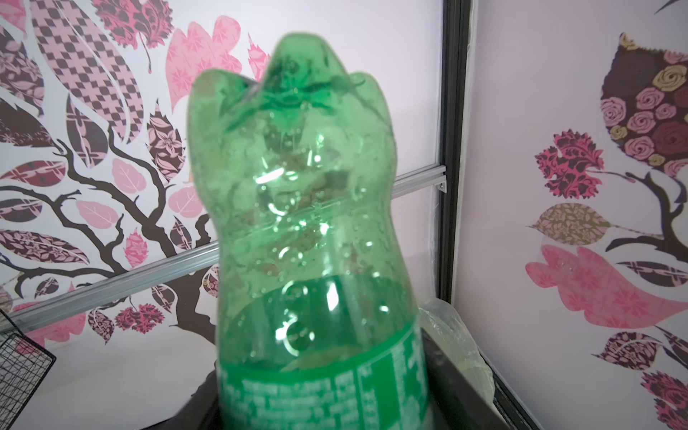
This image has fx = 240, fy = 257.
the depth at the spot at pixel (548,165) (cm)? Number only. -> 34.0
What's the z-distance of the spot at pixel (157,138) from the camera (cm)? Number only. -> 37.9
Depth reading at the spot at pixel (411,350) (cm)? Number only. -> 7.2
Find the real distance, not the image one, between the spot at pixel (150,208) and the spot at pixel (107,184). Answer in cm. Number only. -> 6.7
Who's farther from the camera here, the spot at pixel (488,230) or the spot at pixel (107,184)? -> spot at pixel (488,230)
